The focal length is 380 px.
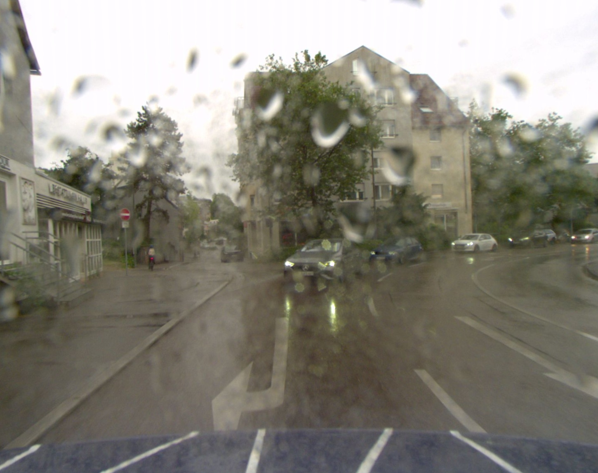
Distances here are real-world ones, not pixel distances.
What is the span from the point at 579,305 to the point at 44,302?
1269 centimetres

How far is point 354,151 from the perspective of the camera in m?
26.5

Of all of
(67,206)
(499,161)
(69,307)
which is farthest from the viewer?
(499,161)

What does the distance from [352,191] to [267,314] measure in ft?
64.9

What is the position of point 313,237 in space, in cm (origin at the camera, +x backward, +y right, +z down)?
(-2649, 80, 12)

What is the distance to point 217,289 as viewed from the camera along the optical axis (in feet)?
38.8

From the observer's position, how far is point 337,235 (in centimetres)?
2666

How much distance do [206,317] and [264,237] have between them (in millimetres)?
24605

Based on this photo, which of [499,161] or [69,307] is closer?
[69,307]

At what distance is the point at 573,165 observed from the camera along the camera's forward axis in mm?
44545

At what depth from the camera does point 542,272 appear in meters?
17.5

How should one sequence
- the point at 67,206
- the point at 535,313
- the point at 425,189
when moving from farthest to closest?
the point at 425,189, the point at 67,206, the point at 535,313

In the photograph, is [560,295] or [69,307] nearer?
[69,307]

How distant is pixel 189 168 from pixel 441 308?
36.4m

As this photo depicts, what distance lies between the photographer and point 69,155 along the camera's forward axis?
38.8m

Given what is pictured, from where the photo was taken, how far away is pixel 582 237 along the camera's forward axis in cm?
4184

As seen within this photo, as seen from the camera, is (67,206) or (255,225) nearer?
(67,206)

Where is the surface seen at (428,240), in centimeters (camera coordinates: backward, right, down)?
(-3011, 973, 30)

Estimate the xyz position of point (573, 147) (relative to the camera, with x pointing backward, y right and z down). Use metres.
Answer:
(-43.54, 28.95, -9.44)

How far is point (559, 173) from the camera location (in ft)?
134

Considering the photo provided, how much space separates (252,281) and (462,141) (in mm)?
30346

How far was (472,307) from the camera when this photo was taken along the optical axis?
372 inches

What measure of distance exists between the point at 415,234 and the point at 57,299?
82.4 ft
